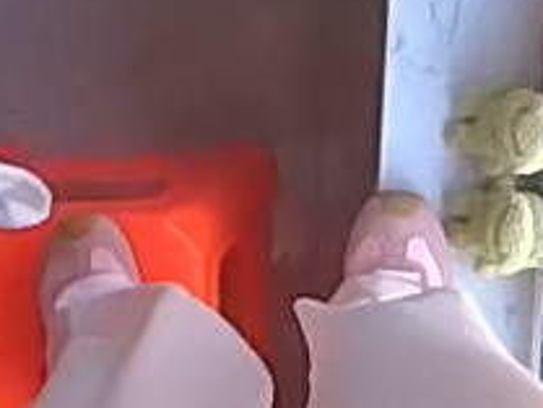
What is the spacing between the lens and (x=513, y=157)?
1.220 m

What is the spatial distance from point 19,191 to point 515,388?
349 millimetres

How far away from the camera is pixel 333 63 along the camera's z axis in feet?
6.045

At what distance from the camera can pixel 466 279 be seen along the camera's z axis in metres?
1.268

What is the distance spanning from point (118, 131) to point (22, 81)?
141mm

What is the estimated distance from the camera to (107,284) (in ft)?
4.084

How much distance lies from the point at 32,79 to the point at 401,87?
70.5 centimetres

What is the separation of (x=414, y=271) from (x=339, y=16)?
65.2 centimetres

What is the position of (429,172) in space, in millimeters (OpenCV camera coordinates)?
(140, -28, 1281)

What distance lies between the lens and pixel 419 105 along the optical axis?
127.6cm

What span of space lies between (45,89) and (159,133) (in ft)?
0.519

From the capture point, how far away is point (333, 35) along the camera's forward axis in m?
1.835

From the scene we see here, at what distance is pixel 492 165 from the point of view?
1.237 metres

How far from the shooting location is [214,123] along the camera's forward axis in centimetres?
188.1

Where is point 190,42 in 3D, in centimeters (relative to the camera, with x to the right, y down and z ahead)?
(-10.3, -20.7, 186.2)

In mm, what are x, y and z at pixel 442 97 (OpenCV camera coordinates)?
(150, -93, 1270)

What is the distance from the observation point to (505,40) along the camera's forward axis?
1.264 m
